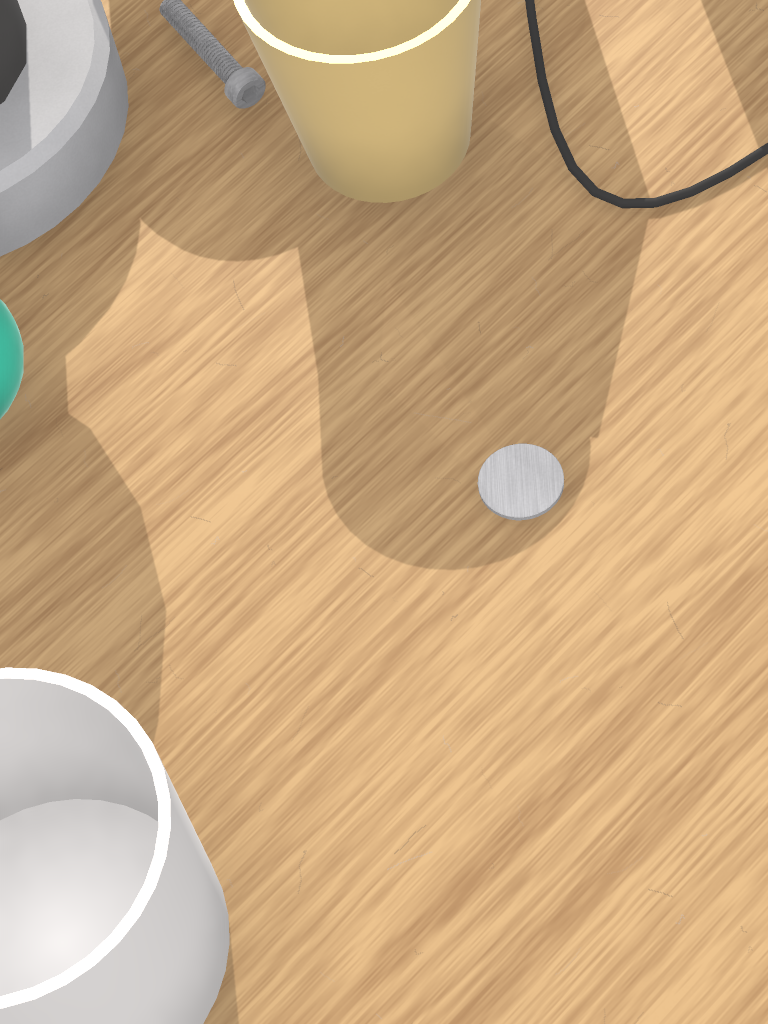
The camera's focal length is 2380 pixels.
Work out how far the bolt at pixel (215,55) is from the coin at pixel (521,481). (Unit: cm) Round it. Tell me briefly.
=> Around 19 cm.
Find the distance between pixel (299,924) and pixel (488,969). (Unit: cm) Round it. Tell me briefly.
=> My estimate is 5 cm.
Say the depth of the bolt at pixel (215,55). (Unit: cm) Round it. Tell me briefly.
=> About 77 cm from the camera.
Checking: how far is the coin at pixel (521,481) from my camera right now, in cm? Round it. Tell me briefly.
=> The depth is 68 cm.
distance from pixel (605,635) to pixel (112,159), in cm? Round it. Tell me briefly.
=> About 23 cm.
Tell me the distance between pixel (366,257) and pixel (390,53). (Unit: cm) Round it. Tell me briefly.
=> It's about 8 cm.
